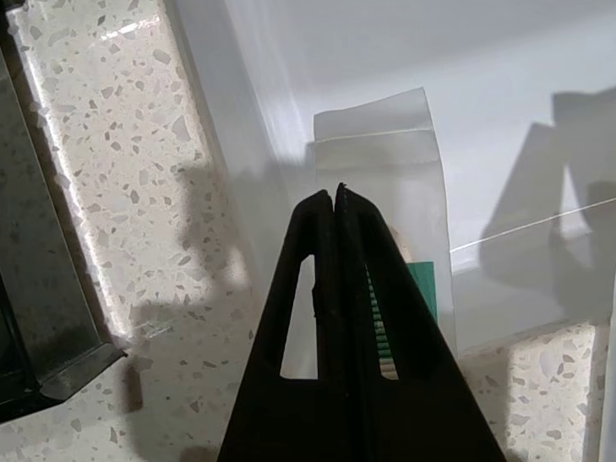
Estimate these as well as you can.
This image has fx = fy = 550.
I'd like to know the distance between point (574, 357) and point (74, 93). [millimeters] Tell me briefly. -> Straight line: 176 millimeters.
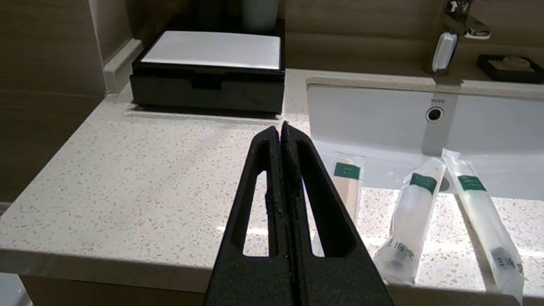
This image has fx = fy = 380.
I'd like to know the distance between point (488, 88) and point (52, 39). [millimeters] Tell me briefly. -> Straight line: 713 millimeters.
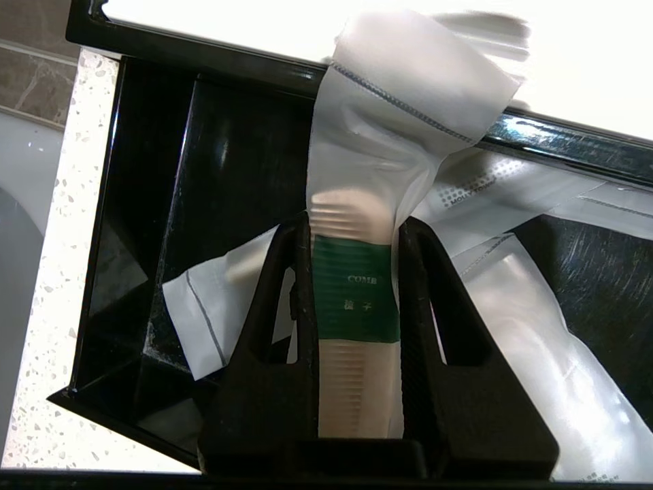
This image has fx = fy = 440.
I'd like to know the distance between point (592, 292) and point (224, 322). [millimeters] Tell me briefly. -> Straight line: 131 millimeters.
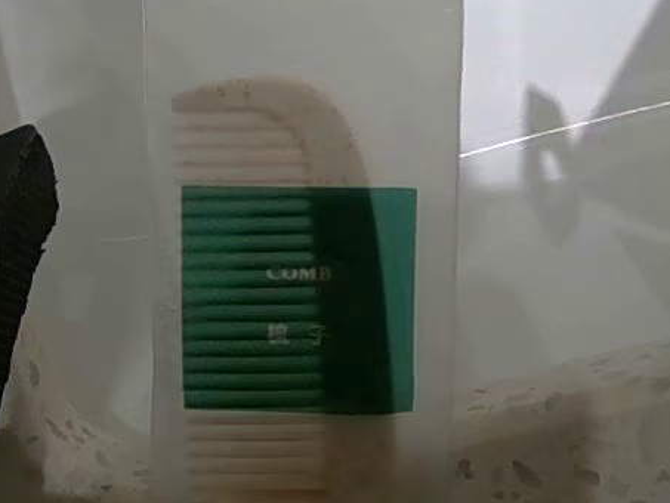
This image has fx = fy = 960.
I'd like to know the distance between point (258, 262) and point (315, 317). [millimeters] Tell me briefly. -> Straight line: 10 millimeters.
